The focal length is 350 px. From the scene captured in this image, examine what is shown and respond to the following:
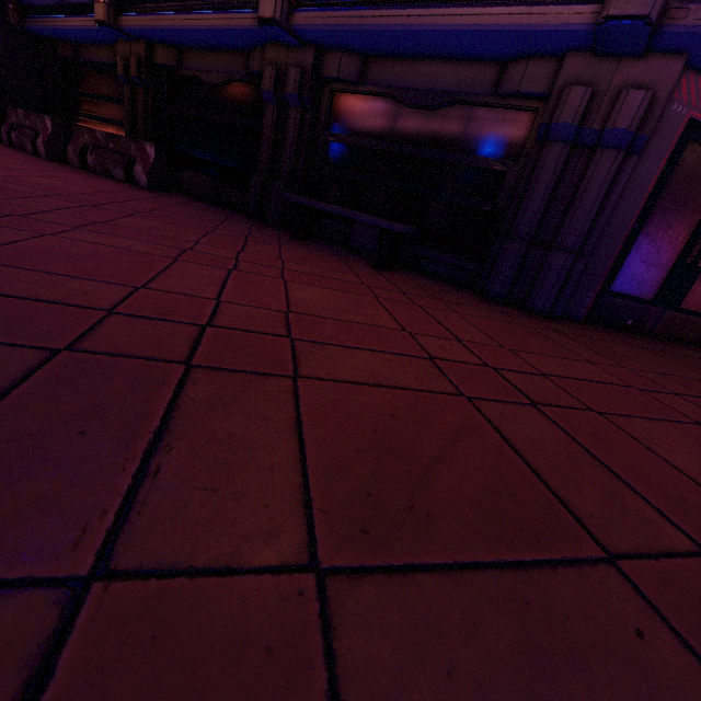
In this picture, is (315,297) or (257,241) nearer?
(315,297)

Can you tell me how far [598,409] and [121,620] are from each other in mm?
2410

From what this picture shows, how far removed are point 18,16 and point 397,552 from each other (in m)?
16.0

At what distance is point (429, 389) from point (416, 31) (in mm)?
5189

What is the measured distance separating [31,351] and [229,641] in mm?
1252

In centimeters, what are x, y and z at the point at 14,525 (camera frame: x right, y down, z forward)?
(-69, 36, 72)

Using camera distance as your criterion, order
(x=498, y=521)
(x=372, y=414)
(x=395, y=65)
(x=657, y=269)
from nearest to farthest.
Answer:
(x=498, y=521) → (x=372, y=414) → (x=657, y=269) → (x=395, y=65)

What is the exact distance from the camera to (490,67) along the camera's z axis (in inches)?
190

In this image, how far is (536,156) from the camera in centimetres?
460

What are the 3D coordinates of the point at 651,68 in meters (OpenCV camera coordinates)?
(3.23, -3.03, 3.77)

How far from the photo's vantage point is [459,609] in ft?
2.57

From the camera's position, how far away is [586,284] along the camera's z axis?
4758 millimetres

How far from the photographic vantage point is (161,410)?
3.77ft

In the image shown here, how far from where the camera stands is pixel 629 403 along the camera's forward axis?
2328 millimetres

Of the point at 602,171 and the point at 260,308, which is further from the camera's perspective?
the point at 602,171

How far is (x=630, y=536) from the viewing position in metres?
1.14

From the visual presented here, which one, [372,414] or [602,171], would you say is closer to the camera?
[372,414]

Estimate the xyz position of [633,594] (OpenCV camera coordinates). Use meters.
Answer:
(0.76, 0.65, 0.94)

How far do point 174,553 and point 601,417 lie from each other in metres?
2.19

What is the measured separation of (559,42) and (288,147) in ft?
14.2

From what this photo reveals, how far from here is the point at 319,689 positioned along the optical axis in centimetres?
60

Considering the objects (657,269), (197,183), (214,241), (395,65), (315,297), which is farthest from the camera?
(197,183)

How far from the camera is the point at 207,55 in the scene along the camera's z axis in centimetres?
746
